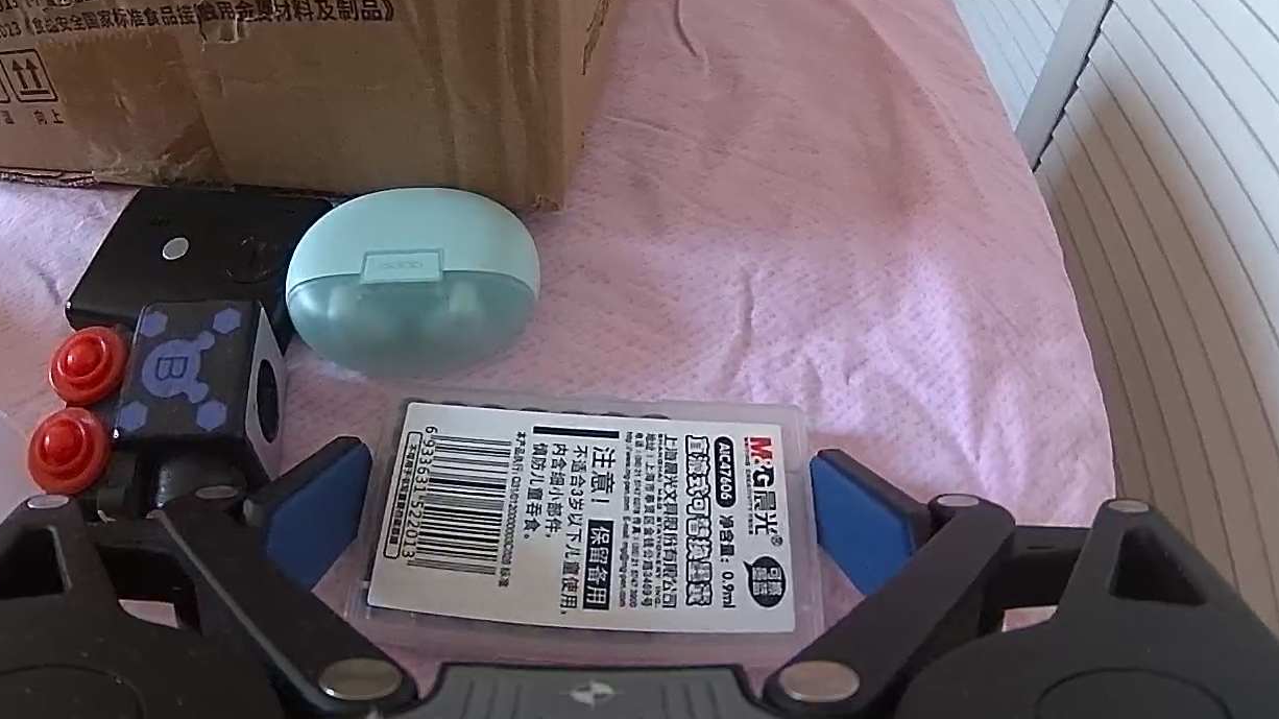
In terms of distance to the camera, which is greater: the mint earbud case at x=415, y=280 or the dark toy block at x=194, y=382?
the mint earbud case
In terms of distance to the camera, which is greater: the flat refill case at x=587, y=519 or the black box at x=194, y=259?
the black box
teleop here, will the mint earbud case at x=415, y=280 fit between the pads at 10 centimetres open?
yes
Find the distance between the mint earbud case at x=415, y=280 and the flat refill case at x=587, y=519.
approximately 0.063 metres
